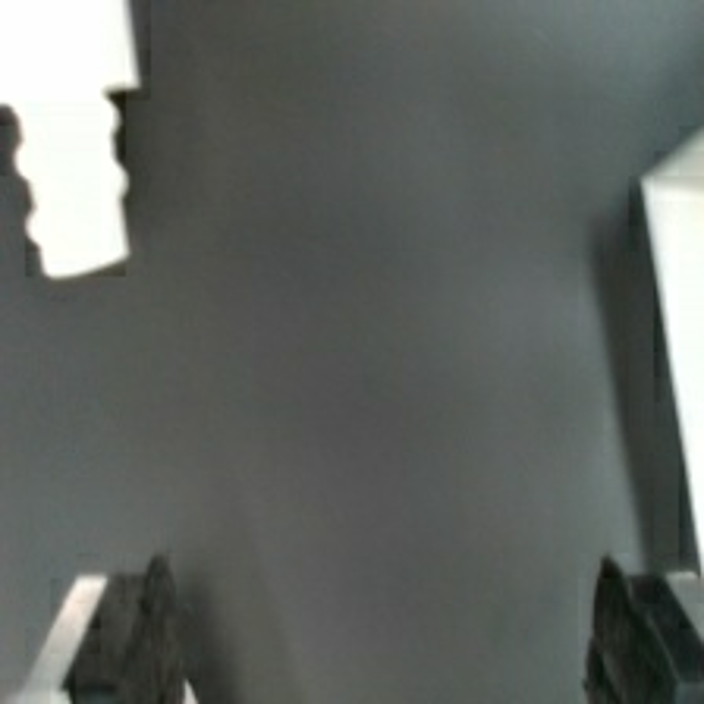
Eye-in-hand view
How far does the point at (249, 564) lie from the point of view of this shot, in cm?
16.9 cm or so.
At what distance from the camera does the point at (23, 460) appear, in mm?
155 mm from the camera.
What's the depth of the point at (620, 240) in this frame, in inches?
Its depth is about 6.8 in.
